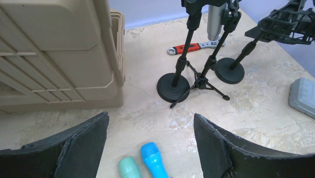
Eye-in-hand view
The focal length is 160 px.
Question: What's the z-distance of the tan case at x=56, y=55 from the camera?
Answer: 0.162 meters

Question: If I'm looking through this camera, how far away is the teal mic at x=129, y=167?
Answer: 0.366 meters

Question: From the camera's point of view, is the point at x=126, y=141 or the point at x=29, y=87 farther away?
Answer: the point at x=126, y=141

